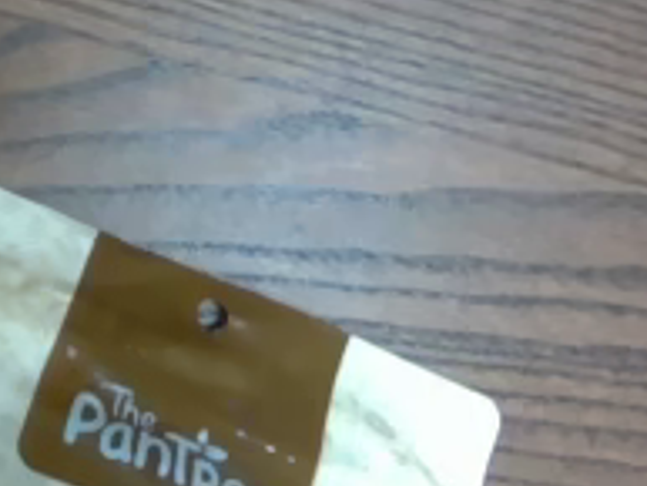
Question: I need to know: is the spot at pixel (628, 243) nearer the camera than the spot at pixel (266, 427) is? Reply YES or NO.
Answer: NO.

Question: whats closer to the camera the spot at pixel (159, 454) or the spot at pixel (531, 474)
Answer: Should be the spot at pixel (159, 454).

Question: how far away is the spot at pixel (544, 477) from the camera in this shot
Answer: 0.306 m or so.

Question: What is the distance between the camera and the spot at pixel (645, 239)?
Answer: That's 0.316 m.

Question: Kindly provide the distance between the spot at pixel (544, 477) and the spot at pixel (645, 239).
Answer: 0.068 m or so.

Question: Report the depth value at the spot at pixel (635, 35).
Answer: Somewhere near 0.318 m.

